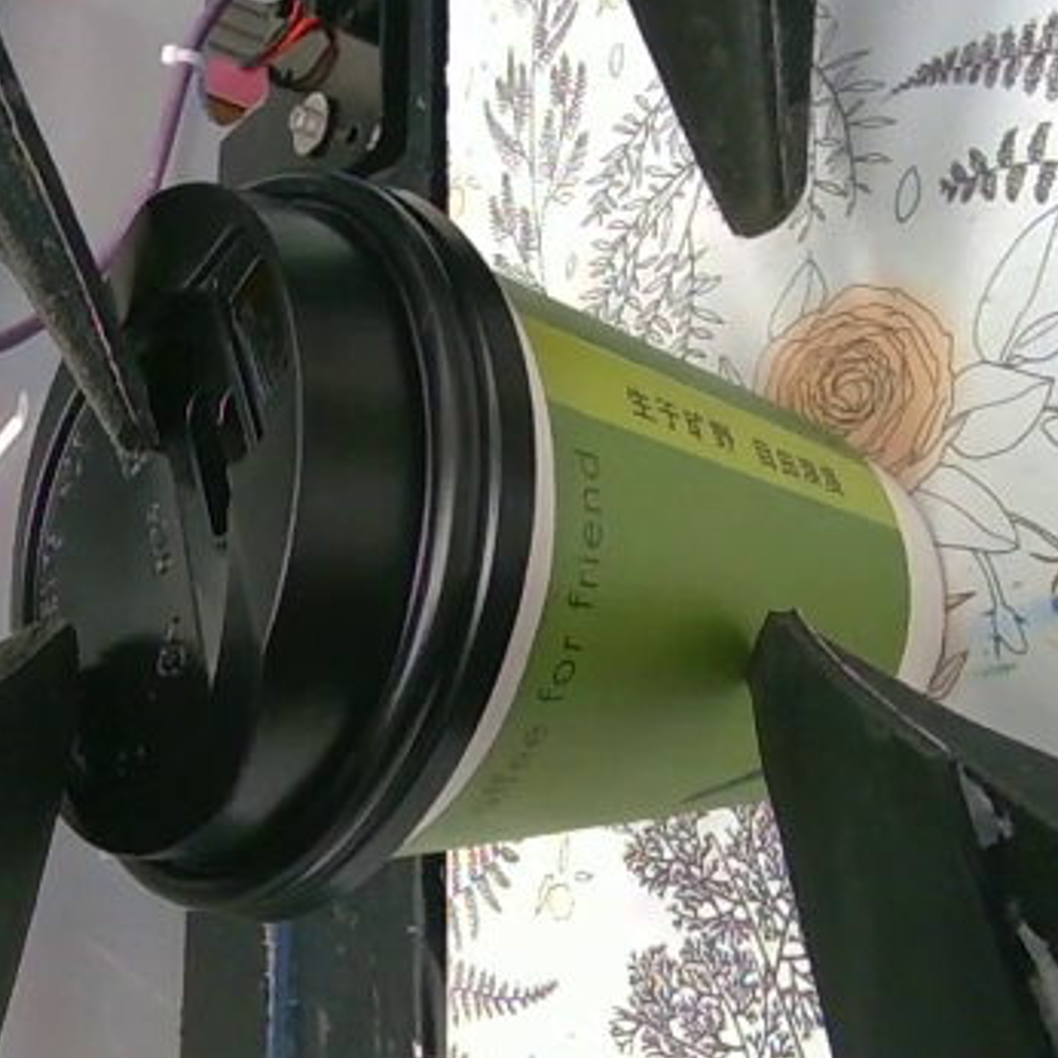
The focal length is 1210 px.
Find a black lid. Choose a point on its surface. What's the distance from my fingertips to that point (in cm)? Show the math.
Where the fingertips would meet: at (418, 651), depth ≈ 14.9 cm
Black lid: at (288, 597), depth ≈ 11.1 cm
Forward = object depth − fingertip depth = 11.1 − 14.9 = -3.8 cm
Right of the fingertips ≈ -1.2 cm
Down from the fingertips ≈ -1.0 cm
Straight-line distance = √(forward² + right² + down²) = √((-3.8)² + (-1.2)² + (-1.0)²) = 4.1 cm
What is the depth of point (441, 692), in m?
0.118
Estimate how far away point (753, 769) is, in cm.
16.8
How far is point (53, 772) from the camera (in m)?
0.136
